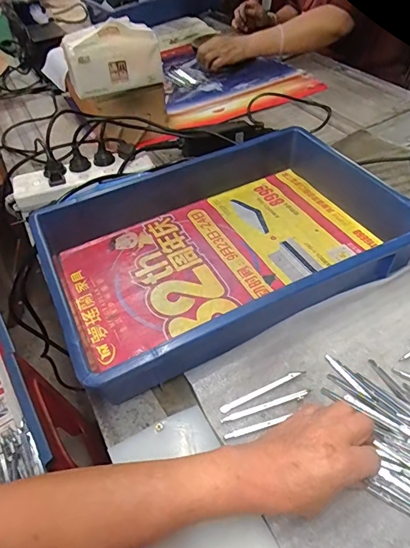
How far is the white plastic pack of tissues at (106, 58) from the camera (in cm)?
69.5
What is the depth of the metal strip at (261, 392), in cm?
41.2
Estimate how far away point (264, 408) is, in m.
0.399
